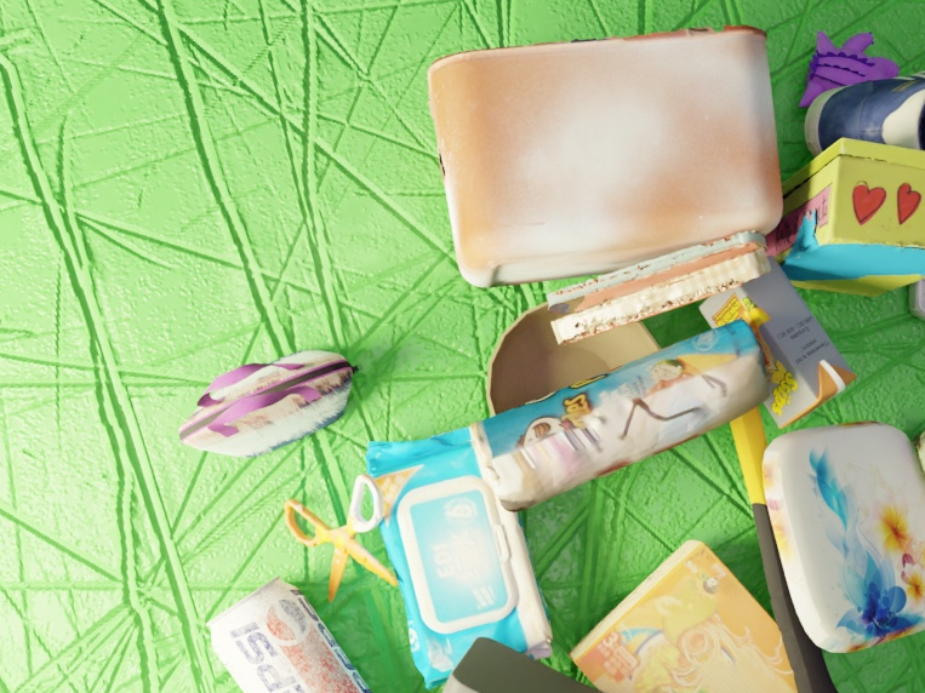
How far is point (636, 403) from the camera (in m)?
0.820
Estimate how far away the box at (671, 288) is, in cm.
85.9
